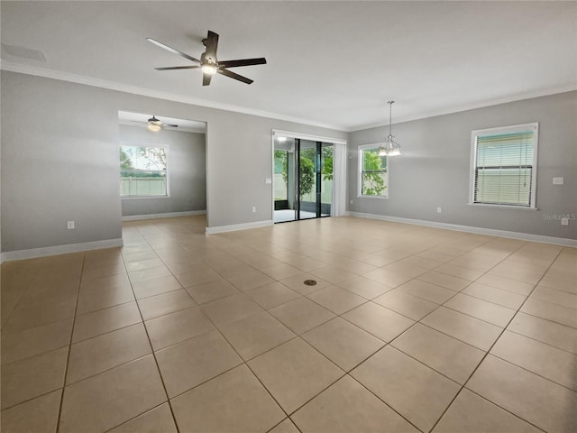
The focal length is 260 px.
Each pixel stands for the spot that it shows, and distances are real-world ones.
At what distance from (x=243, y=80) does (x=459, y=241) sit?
4760 mm

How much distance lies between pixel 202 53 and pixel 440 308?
12.3 ft

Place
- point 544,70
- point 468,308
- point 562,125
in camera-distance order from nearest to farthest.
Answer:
1. point 468,308
2. point 544,70
3. point 562,125

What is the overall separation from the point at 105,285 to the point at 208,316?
4.96ft

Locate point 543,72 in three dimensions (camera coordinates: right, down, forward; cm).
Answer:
(388, -219, 393)

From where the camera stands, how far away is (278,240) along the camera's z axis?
5066mm

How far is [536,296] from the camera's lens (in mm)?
2623

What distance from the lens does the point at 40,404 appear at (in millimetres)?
1359

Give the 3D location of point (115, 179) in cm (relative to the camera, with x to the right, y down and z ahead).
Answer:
(-303, -64, 453)

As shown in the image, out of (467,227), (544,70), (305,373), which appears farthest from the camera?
(467,227)

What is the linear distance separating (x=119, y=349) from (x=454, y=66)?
5092 mm

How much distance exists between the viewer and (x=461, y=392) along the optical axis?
1.43 meters

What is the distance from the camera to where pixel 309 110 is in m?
6.07

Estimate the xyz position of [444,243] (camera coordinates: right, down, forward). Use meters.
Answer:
(2.93, 0.50, 4.82)

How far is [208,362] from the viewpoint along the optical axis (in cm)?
168

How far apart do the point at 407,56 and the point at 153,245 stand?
496cm

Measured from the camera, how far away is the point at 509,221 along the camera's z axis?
5.25 m

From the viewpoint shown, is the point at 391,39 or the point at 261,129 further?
the point at 261,129

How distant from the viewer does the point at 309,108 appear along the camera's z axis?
5910 millimetres

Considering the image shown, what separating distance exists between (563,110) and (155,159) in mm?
9440

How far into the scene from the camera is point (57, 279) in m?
3.08

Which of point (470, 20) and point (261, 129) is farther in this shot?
point (261, 129)

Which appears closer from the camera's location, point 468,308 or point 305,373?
point 305,373
